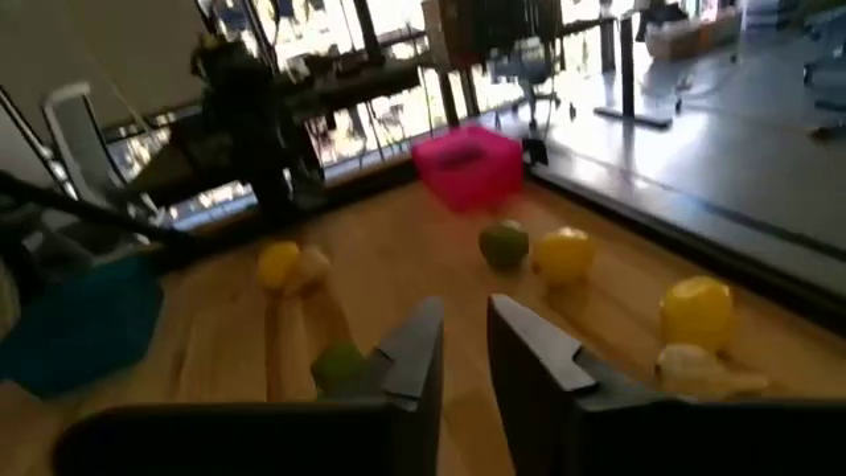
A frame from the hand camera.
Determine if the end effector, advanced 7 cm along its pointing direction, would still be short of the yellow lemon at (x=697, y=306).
yes

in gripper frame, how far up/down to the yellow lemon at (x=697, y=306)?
For the arm to point straight at the yellow lemon at (x=697, y=306), its up/down shift in the tool frame is 0.094 m down.

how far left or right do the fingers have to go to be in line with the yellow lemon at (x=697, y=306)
Measured sideways from the fingers, the position of the yellow lemon at (x=697, y=306) is 0.177 m to the right.

